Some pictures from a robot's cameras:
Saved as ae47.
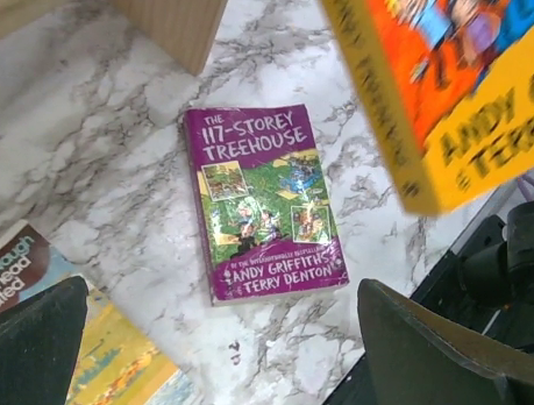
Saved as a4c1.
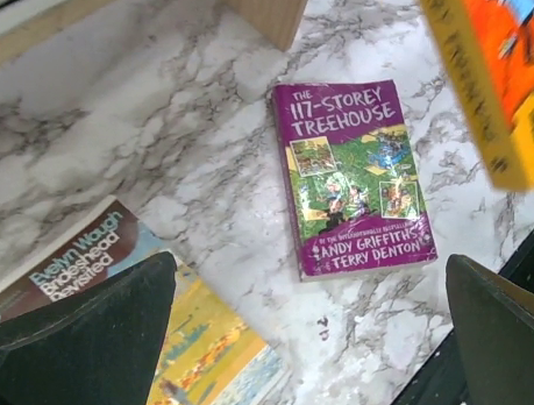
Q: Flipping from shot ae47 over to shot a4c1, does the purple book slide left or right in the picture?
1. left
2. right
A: 2. right
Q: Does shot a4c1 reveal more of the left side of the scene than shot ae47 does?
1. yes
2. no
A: 1. yes
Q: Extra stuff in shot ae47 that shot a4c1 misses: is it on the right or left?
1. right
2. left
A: 1. right
